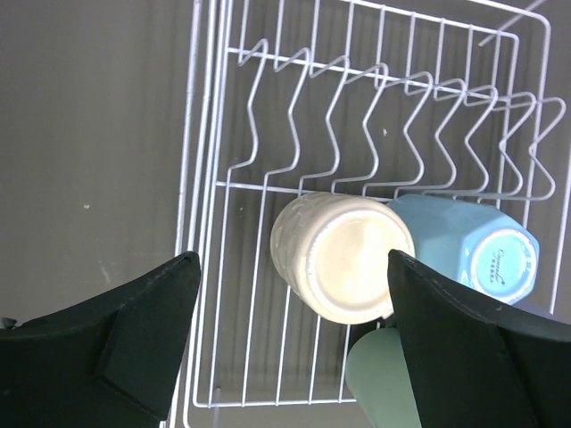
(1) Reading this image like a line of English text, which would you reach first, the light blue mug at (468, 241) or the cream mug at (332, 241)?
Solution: The cream mug.
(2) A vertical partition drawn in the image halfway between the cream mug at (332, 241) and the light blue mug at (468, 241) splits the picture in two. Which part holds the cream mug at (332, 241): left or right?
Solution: Left.
